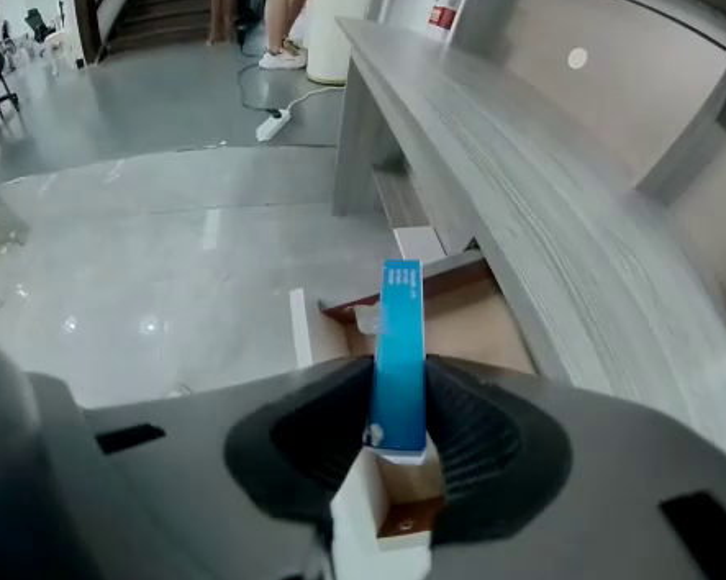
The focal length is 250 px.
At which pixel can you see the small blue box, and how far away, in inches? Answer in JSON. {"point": [400, 351], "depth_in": 4.1}
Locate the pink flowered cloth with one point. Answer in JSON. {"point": null}
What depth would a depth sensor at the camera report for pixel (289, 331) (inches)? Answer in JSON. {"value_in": 30.6}
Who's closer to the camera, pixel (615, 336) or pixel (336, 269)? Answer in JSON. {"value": "pixel (615, 336)"}
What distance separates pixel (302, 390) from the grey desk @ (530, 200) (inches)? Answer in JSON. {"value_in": 5.9}
